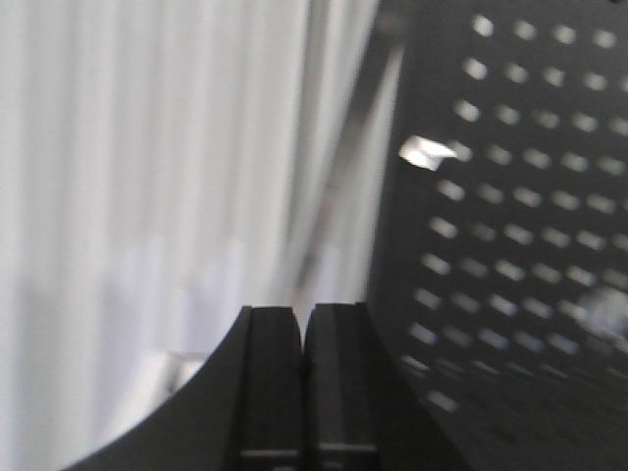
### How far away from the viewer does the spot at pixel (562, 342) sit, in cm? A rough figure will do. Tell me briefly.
23 centimetres, roughly.

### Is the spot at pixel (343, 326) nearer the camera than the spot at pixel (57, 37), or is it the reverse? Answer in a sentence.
The spot at pixel (343, 326) is closer.

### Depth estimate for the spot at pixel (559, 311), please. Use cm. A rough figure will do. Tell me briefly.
22 centimetres.

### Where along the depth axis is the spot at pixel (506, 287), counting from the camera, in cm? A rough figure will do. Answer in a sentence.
It's 22 centimetres away.

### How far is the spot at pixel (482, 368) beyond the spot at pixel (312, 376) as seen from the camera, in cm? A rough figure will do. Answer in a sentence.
The spot at pixel (482, 368) sits 14 centimetres further back.

